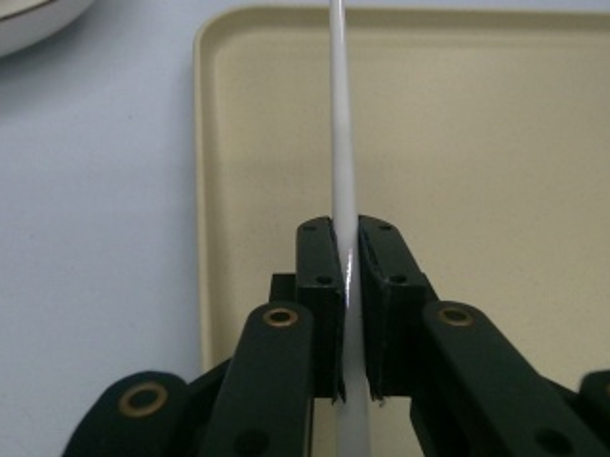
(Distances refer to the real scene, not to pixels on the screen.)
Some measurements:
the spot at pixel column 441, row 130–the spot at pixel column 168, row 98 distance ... 119 mm.
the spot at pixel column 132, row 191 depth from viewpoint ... 148 mm.
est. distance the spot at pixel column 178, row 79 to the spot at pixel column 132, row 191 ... 66 mm.
